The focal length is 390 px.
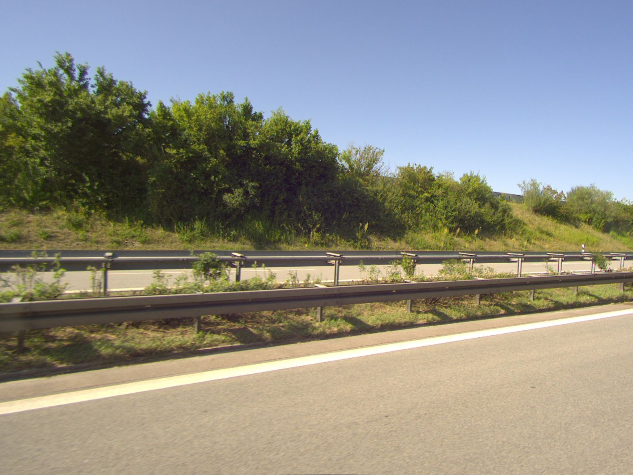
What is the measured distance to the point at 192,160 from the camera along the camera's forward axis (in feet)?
76.1

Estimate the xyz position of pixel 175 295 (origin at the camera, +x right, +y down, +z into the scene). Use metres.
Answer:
(-1.82, 0.71, 5.07)

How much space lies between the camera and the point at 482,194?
38.1 m

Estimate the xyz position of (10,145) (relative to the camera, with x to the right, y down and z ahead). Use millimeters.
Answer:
(-14511, -4193, 19072)

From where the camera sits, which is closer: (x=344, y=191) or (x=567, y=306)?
(x=567, y=306)

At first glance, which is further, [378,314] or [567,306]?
[567,306]

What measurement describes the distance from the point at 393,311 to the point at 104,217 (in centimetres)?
1850

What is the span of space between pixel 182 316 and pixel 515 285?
707 cm

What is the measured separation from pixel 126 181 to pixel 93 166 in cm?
173

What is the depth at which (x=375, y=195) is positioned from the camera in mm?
29377

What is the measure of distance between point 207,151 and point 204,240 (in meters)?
5.58

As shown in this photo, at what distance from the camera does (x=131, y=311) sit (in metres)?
4.87

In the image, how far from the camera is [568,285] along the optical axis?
35.6 ft

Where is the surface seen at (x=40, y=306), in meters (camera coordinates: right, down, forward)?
(-3.04, 0.74, 4.40)

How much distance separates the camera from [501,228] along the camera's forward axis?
1508 inches

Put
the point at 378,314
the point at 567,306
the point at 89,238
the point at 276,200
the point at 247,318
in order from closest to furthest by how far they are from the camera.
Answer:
1. the point at 247,318
2. the point at 378,314
3. the point at 567,306
4. the point at 89,238
5. the point at 276,200

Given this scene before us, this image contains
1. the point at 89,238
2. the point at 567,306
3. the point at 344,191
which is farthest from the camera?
the point at 344,191

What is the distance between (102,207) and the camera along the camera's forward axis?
21.3m

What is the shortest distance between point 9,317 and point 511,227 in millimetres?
41630

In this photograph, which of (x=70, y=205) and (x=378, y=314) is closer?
(x=378, y=314)

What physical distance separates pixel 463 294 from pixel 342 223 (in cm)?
1899

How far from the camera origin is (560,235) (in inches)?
1650

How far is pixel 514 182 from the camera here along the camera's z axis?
155 ft
